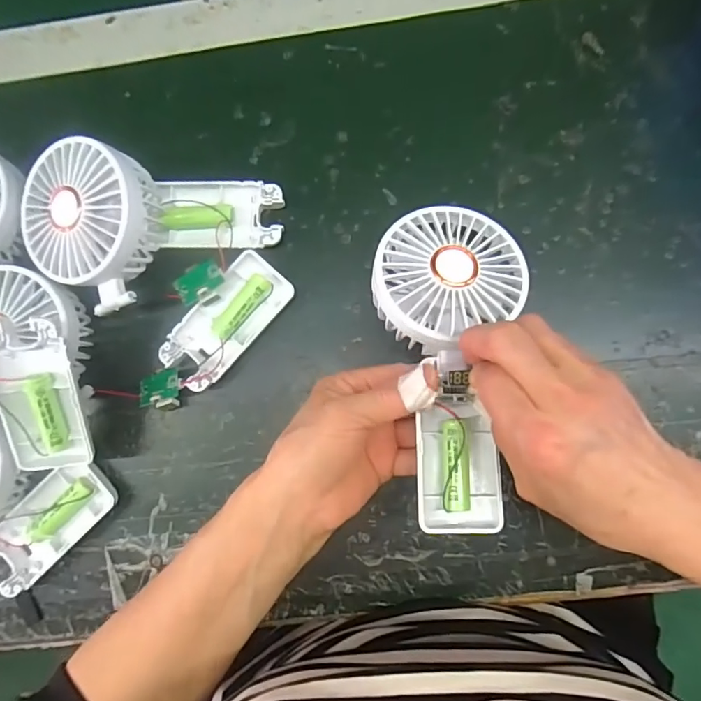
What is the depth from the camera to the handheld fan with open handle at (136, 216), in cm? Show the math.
Edge pixels: (26, 181), (278, 244)
Physical span across the line of sight ≈ 16.5 cm
Span in the image = √((278 − 26)² + (244 − 181)²) = 260 px
Focal length ≈ 500 px
Distance from the camera = focal length × physical span / span in the image = 500 × 16.5 / 260 = 31.7 cm
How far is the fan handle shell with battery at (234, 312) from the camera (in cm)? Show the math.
Edge pixels: (280, 273), (179, 386)
Physical span across the line of sight ≈ 9.9 cm
Span in the image = √((280 − 179)² + (386 − 273)²) = 152 px
Distance from the camera = focal length × physical span / span in the image = 500 × 9.9 / 152 = 32.6 cm
